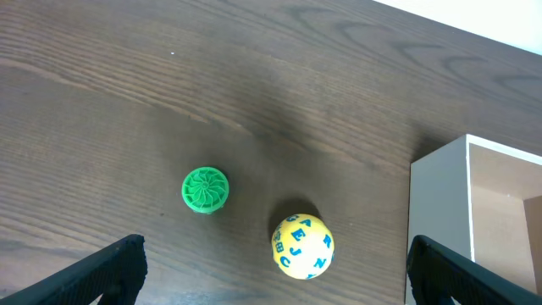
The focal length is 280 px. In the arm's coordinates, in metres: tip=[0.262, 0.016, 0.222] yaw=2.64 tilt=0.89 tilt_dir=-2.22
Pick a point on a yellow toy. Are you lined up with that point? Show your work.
Yellow toy: at (303, 245)
Spot straight below the gripper: (232, 267)
Offset right in the image ≈ 0.063 m
Offset up in the image ≈ 0.020 m
Image right, in the arm's axes = (cos(yaw), sin(yaw)) = (cos(2.64), sin(2.64)) = (-0.877, 0.481)
Image up, in the arm's axes = (-sin(yaw), cos(yaw)) = (-0.481, -0.877)
Move = offset right · image right + offset up · image up = 0.063 · (-0.877, 0.481) + 0.020 · (-0.481, -0.877) = (-0.065, 0.013) m
Goal = tip + move = (0.262, 0.016) + (-0.065, 0.013) = (0.197, 0.029) m
Distance to move = √((-0.065)² + 0.013²) = 0.066 m
Lined up (within 0.02 m)? 0.066 ≥ 0.02, so no
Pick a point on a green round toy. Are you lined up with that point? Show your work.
Green round toy: at (206, 185)
Spot straight below the gripper: (232, 267)
Offset right in the image ≈ -0.037 m
Offset up in the image ≈ 0.084 m
Image right, in the arm's axes = (cos(yaw), sin(yaw)) = (cos(2.64), sin(2.64)) = (-0.877, 0.481)
Image up, in the arm's axes = (-sin(yaw), cos(yaw)) = (-0.481, -0.877)
Move = offset right · image right + offset up · image up = -0.037 · (-0.877, 0.481) + 0.084 · (-0.481, -0.877) = (-0.008, -0.091) m
Goal = tip + move = (0.262, 0.016) + (-0.008, -0.091) = (0.254, -0.075) m
Distance to move = √((-0.008)² + (-0.091)²) = 0.091 m
Lined up (within 0.02 m)? 0.091 ≥ 0.02, so no
